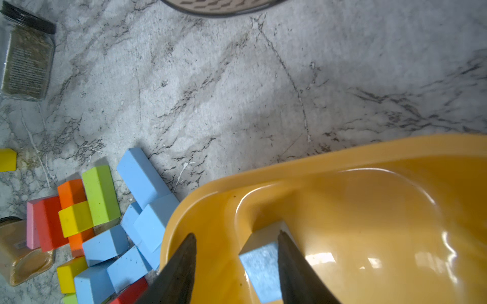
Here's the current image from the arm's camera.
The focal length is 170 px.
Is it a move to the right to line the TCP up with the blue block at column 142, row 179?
Nope

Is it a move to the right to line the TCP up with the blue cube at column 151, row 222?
Nope

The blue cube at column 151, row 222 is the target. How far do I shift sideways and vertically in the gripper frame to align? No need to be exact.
It's 8 centimetres left and 3 centimetres down.

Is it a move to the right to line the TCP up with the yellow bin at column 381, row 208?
Yep

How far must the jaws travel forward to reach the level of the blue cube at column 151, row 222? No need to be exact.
Still 4 centimetres.

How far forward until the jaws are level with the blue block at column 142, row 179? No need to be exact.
Approximately 7 centimetres.

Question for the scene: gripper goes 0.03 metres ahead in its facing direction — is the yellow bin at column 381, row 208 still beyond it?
Nope

